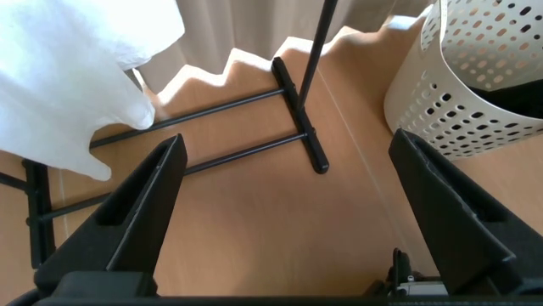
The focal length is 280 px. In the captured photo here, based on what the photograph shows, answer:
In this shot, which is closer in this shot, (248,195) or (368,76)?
(248,195)

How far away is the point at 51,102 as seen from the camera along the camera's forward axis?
13.88 inches

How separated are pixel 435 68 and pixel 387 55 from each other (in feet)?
1.449

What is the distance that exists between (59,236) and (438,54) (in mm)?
972

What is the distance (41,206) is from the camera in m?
0.707

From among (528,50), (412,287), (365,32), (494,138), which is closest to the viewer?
(412,287)

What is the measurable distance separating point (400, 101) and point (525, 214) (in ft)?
1.605

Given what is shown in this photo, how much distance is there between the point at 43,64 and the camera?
0.315 meters

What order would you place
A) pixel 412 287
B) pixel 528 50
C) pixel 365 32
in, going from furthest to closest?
pixel 365 32
pixel 528 50
pixel 412 287

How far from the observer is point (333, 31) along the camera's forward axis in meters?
0.906

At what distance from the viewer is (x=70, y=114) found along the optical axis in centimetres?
39.6

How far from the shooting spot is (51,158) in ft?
1.177

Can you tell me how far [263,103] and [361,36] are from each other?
0.449m

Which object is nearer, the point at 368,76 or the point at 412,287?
the point at 412,287

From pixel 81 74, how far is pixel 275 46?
0.627 meters

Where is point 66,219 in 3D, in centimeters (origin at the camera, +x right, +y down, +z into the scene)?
(-53.1, 17.9, 72.1)

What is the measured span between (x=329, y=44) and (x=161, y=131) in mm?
628

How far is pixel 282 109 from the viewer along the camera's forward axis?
86.9cm

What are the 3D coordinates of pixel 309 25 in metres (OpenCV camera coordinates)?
(0.125, -0.395, 0.879)

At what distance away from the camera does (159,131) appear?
82.2 centimetres

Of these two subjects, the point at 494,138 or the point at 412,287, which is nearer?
the point at 412,287

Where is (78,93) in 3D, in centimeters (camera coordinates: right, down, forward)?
(-25.8, -7.8, 37.4)

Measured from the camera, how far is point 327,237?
0.735 m
